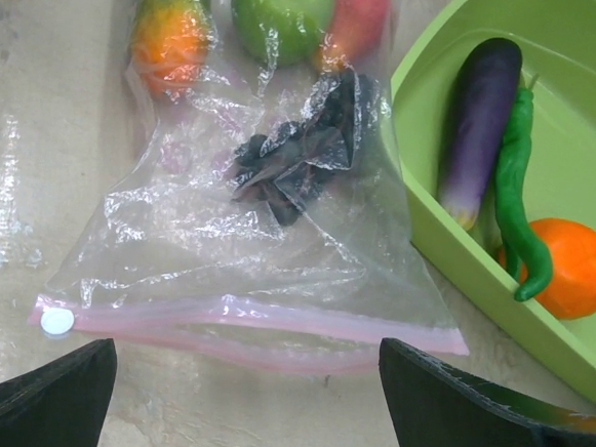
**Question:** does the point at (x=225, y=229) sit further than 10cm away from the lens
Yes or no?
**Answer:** Yes.

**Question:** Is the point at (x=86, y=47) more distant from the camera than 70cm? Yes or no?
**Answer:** No.

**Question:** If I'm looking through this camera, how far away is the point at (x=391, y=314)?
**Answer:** 25.8cm.

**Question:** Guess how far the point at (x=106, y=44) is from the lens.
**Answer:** 34.0cm.

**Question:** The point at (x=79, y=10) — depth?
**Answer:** 34.1cm.

